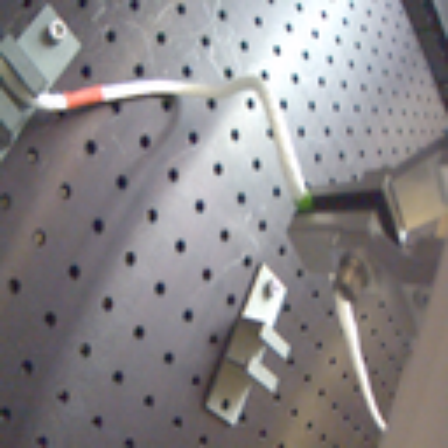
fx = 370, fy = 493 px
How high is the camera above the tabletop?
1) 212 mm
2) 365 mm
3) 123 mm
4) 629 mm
1
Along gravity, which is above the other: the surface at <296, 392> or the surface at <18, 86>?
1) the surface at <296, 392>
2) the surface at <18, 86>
2
